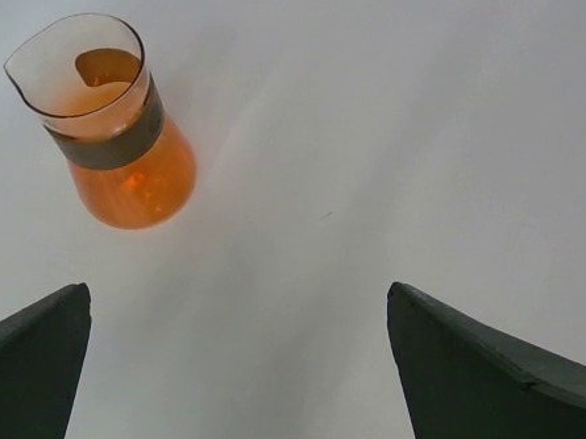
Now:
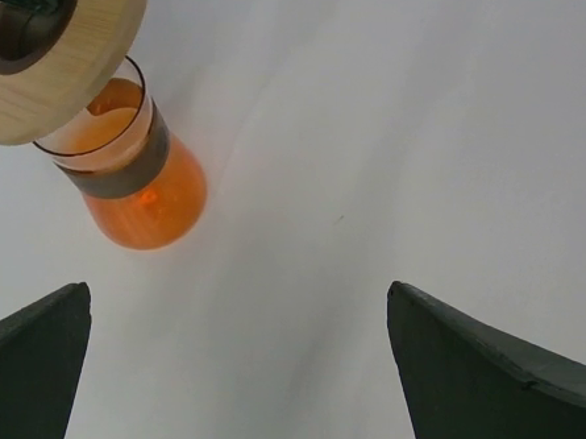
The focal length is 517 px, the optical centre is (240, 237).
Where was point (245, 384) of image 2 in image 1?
[219, 371]
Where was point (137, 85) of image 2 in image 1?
[136, 57]
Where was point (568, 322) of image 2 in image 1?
[545, 331]
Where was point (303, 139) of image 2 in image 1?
[296, 132]
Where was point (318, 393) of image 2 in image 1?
[292, 385]
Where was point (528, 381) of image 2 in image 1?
on the gripper
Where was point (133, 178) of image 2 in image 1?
[122, 151]
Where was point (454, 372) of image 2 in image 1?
on the gripper
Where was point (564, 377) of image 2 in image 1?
on the gripper
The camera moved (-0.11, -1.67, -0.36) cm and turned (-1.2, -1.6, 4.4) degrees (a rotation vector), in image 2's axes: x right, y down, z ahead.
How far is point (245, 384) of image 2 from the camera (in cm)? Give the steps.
Same point in image 1: (219, 371)
Lens distortion: small
Without the rotation = (219, 371) rotated by (1.2, 1.6, -4.4) degrees = (243, 360)
Shift in y = 360 - 384 = -24 px
Pixels from centre = 360 - 237 = 123 px
Depth = (focal length * move down - pixels from centre * move ahead) / shift = (517 * (-1.67) - 123 * (-0.36)) / (-24) = (-863.39 - (-44.28)) / (-24) = -819.11 / (-24) = 34.1 cm
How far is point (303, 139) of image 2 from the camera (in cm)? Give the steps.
Same point in image 1: (296, 132)
Lens distortion: small
Without the rotation = (296, 132) rotated by (1.2, 1.6, -4.4) degrees = (302, 116)
Shift in y = 116 - 139 = -23 px
Pixels from centre = 116 - 237 = -121 px
Depth = (focal length * move down - pixels from centre * move ahead) / shift = (517 * (-1.67) - (-121) * (-0.36)) / (-23) = (-863.39 - 43.56) / (-23) = -906.95 / (-23) = 39.4 cm
